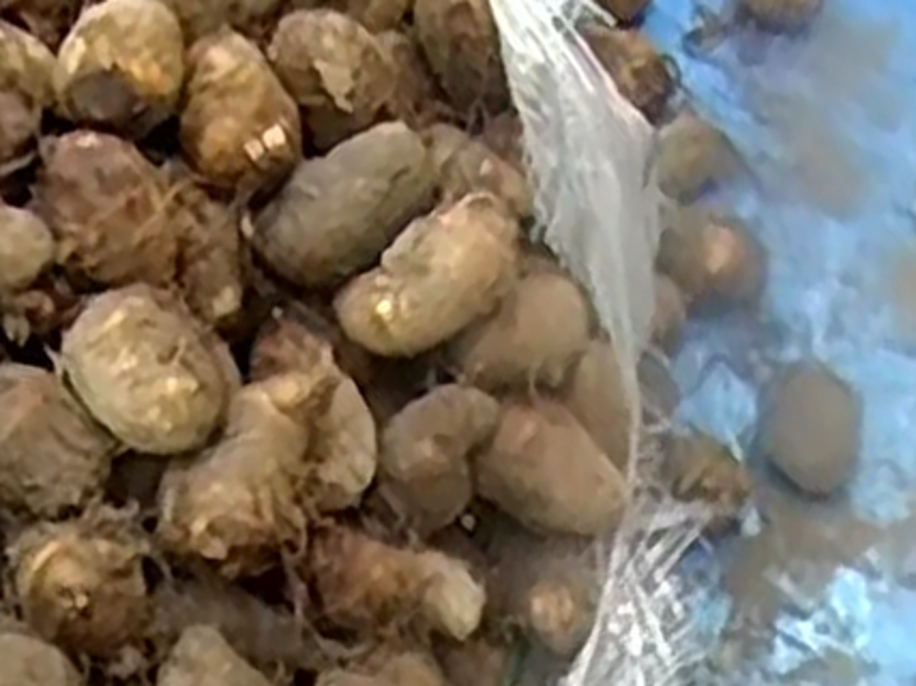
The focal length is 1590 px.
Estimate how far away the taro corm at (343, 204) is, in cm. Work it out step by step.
Edge pixels: (277, 273), (417, 133)
Physical size ≈ 6.1 cm
Size in the image = √((417 - 277)² + (273 - 133)²) = 198 px
Depth = focal length · physical size / size in the image = 1590 · 6.1 / 198 = 49.0 cm
